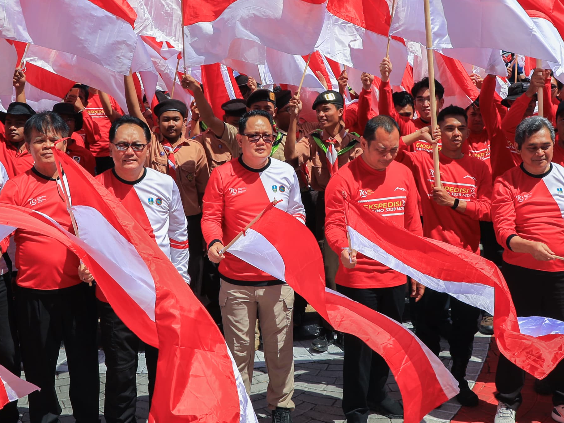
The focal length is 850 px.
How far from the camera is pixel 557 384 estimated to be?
5.59m

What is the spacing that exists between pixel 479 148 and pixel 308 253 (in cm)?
304

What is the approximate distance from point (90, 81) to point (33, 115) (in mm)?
593

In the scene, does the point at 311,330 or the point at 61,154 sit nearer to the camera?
the point at 61,154

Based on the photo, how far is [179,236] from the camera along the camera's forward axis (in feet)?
17.3

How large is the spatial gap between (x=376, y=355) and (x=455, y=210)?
3.79ft

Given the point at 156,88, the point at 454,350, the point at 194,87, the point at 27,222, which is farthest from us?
the point at 156,88

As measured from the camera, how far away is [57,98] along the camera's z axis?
26.6 ft

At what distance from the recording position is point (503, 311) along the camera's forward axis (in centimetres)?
463

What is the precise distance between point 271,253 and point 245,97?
4.65 m

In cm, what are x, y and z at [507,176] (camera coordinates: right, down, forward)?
(145, -23, 543)

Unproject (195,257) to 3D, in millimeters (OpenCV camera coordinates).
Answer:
(-673, 355, 6696)

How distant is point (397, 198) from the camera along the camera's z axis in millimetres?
5270

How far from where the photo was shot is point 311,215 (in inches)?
291

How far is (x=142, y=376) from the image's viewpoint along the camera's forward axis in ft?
20.9

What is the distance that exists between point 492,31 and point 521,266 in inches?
69.1

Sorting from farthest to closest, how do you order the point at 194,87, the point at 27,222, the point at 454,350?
1. the point at 194,87
2. the point at 454,350
3. the point at 27,222

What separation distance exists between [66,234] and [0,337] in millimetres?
1116

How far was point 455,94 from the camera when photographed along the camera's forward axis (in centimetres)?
923

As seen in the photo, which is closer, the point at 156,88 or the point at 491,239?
the point at 491,239

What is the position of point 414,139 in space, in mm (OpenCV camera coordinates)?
(1126, -615, 7158)

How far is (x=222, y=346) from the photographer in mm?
4307
